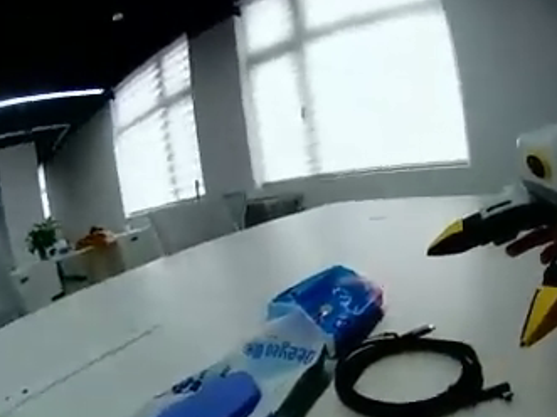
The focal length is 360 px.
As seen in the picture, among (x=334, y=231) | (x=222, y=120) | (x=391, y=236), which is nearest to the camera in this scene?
(x=391, y=236)

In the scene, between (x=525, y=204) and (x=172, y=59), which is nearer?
(x=525, y=204)

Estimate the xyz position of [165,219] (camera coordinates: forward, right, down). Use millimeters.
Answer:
(1608, -525, 33)

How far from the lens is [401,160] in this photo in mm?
2304

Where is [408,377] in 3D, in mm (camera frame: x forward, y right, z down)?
(259, 106, 140)

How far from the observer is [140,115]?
4.170m

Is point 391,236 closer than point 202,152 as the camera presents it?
Yes

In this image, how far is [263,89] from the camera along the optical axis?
2947mm

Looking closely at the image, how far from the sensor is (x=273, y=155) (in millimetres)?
2980

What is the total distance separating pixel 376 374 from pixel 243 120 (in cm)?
293.5

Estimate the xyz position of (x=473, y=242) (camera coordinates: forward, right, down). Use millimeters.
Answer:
(319, 194, 29)

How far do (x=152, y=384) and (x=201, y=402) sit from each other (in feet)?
0.348

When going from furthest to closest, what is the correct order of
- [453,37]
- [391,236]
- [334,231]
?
[453,37], [334,231], [391,236]

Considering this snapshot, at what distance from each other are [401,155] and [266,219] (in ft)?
3.302

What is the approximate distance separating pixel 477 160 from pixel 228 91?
2.155 metres

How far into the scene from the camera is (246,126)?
9.922ft

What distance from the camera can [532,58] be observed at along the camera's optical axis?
1.630m

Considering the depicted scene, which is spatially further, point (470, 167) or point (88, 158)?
point (88, 158)

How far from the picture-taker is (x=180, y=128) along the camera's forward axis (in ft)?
12.142

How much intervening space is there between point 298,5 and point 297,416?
300.5 cm

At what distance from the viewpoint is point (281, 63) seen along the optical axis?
9.148 ft

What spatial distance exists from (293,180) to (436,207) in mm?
1692

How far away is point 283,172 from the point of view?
293.9 centimetres
